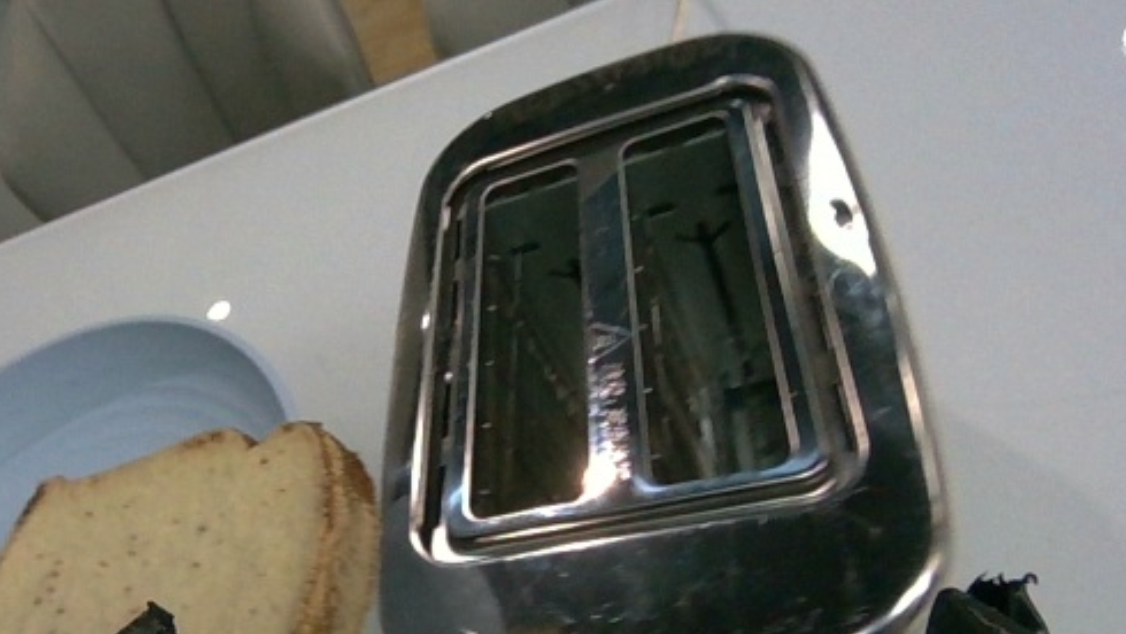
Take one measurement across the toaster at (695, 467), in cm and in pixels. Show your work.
Actual size ~ 15.0 cm
Edges: (384, 467), (938, 467)
Apparent size = 938 - 384 = 554 px
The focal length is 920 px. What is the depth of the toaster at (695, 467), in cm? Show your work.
Distance from the camera = focal length * actual size / apparent size = 920 * 15.0 / 554 = 24.9 cm
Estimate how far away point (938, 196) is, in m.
0.483
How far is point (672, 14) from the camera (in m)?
0.666
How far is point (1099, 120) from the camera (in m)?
0.466
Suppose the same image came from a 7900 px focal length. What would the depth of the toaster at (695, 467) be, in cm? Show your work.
Distance from the camera = focal length * actual size / apparent size = 7900 * 15.0 / 554 = 213.9 cm
